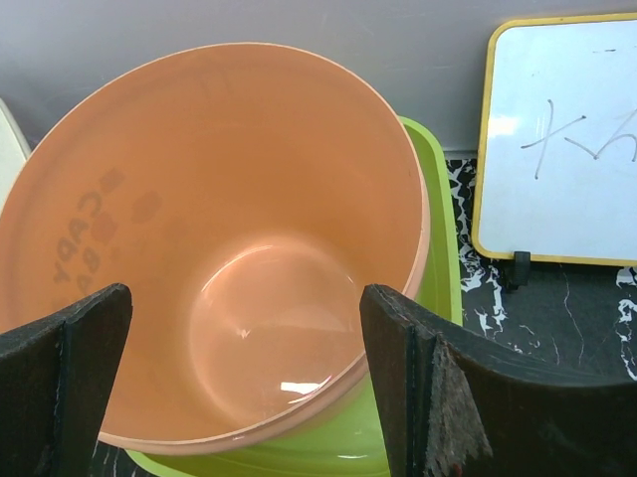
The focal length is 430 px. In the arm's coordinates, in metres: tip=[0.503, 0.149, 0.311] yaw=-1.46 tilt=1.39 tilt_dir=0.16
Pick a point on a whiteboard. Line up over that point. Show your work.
Whiteboard: at (582, 174)
Spot straight below the gripper: (323, 407)
Error right in the image ≈ 0.248 m
Error up in the image ≈ 0.176 m
Image right, in the arm's axes = (cos(yaw), sin(yaw)) = (cos(-1.46), sin(-1.46)) = (0.111, -0.994)
Image up, in the arm's axes = (-sin(yaw), cos(yaw)) = (0.994, 0.111)
Move = error right * image right + error up * image up = 0.248 * (0.111, -0.994) + 0.176 * (0.994, 0.111) = (0.202, -0.227) m
Target = tip + move = (0.503, 0.149) + (0.202, -0.227) = (0.705, -0.078) m
Distance to move = sqrt(0.202^2 + (-0.227)^2) = 0.304 m
Lined up to begin with (within 0.02 m)? 0.304 >= 0.02, so no
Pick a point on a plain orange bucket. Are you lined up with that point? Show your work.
Plain orange bucket: at (219, 189)
Spot straight below the gripper: (323, 407)
Error right in the image ≈ -0.069 m
Error up in the image ≈ 0.173 m
Image right, in the arm's axes = (cos(yaw), sin(yaw)) = (cos(-1.46), sin(-1.46)) = (0.111, -0.994)
Image up, in the arm's axes = (-sin(yaw), cos(yaw)) = (0.994, 0.111)
Move = error right * image right + error up * image up = -0.069 * (0.111, -0.994) + 0.173 * (0.994, 0.111) = (0.164, 0.088) m
Target = tip + move = (0.503, 0.149) + (0.164, 0.088) = (0.667, 0.237) m
Distance to move = sqrt(0.164^2 + 0.088^2) = 0.186 m
Lined up (within 0.02 m)? 0.186 >= 0.02, so no
